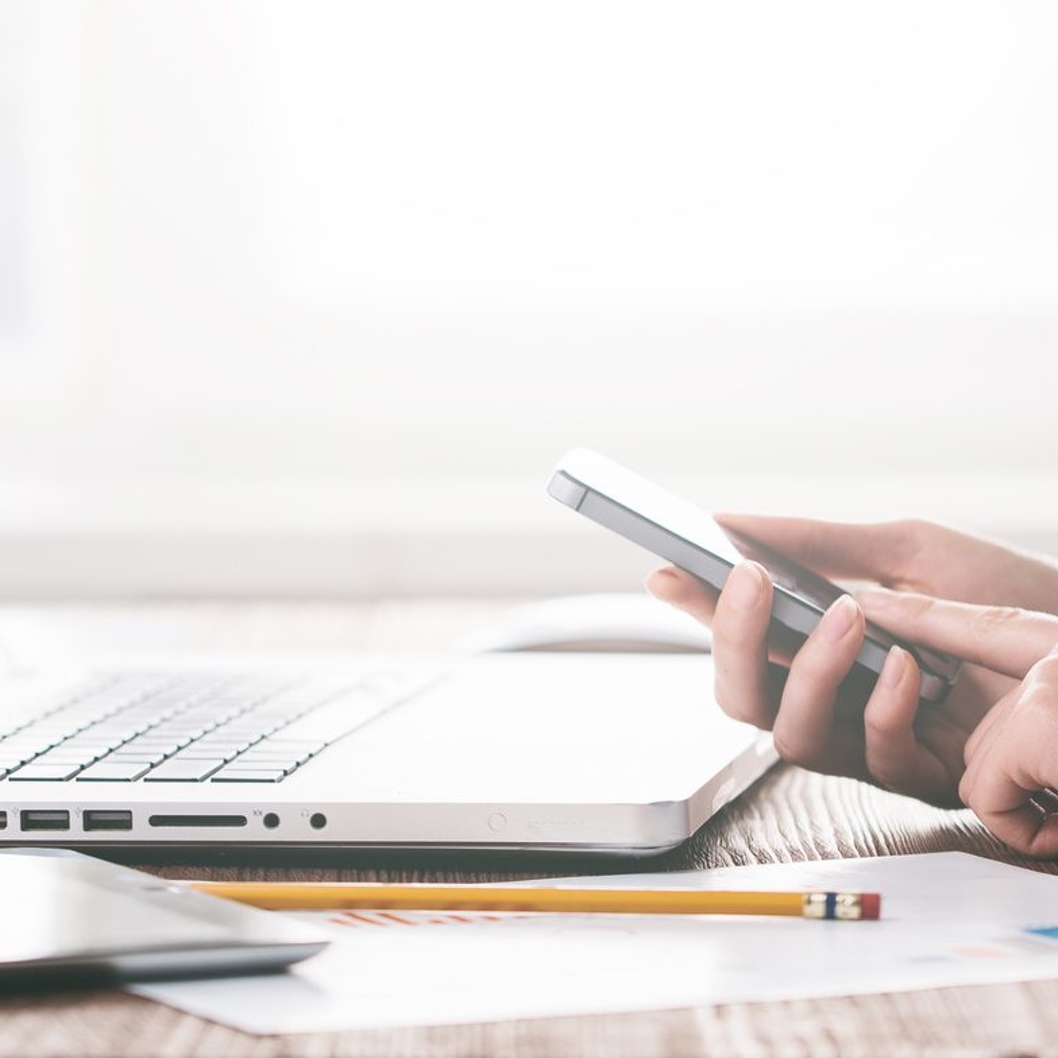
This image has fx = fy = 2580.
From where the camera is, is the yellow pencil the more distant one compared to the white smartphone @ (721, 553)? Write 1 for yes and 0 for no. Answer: 0
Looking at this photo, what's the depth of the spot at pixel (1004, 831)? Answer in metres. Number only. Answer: 0.657
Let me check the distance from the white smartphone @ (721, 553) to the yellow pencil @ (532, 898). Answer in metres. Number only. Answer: 0.154
